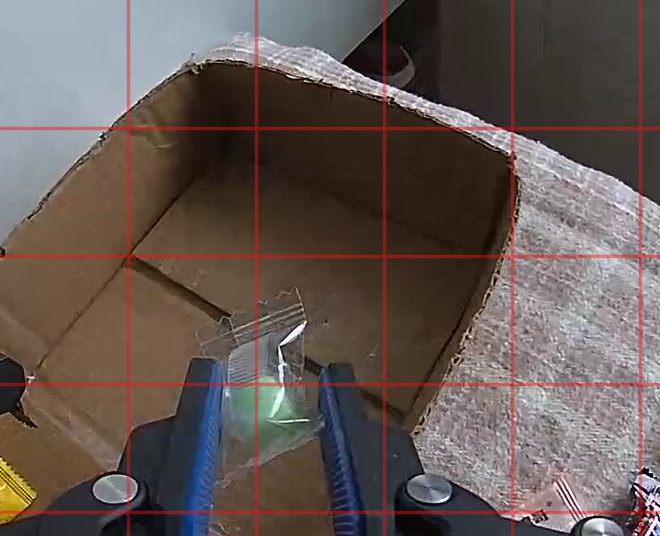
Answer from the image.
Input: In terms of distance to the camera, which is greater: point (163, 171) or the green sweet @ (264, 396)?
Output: point (163, 171)
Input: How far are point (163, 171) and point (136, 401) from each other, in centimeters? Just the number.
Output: 11.3
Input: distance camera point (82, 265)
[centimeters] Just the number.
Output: 25.0
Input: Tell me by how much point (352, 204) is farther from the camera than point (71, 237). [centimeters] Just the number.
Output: 3.6
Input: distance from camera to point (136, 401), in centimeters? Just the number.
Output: 23.4
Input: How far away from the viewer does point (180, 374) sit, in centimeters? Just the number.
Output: 23.9
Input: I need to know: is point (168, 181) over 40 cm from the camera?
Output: No
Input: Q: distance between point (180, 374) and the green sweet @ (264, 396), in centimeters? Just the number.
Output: 11.4
